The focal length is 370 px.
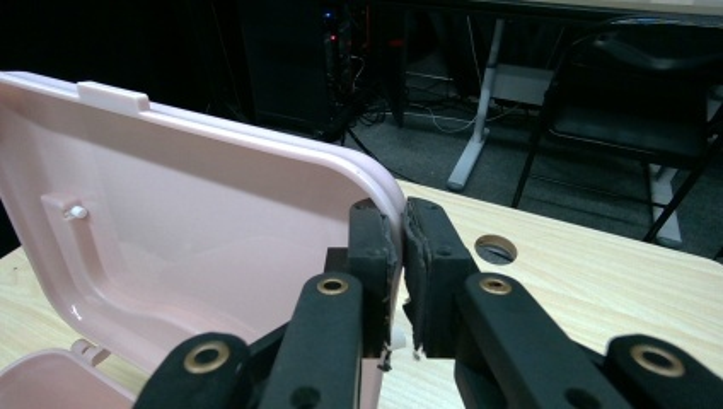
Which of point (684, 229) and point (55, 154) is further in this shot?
point (684, 229)

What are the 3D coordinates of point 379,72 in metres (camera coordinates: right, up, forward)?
(0.102, 0.725, 2.041)

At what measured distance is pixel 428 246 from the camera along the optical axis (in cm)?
8.0

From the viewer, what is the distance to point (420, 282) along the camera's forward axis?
7.8 centimetres

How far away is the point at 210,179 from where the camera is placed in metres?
0.15

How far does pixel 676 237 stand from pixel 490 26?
3.567 ft

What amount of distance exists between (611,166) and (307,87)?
138.8 cm

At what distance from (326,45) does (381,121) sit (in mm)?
543

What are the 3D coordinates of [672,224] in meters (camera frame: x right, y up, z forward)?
(1.109, -0.072, 1.307)

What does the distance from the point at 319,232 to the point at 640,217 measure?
1.65 metres

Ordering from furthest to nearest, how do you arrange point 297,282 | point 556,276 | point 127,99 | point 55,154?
1. point 556,276
2. point 55,154
3. point 297,282
4. point 127,99

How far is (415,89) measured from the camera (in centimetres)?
225.8

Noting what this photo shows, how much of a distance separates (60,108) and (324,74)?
1.50 metres

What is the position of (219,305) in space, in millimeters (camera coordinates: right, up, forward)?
(-70, -51, 183)

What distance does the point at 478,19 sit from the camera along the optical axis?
5.221ft

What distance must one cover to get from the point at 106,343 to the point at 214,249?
0.11m

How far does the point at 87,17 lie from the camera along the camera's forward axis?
1.17 metres

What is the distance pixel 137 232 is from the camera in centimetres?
19.1

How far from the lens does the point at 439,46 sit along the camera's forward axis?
2.03 meters

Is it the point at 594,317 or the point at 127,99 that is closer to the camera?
the point at 127,99

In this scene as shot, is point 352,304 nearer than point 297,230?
Yes

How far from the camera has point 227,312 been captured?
183 millimetres

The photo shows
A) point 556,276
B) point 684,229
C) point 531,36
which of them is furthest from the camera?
point 531,36
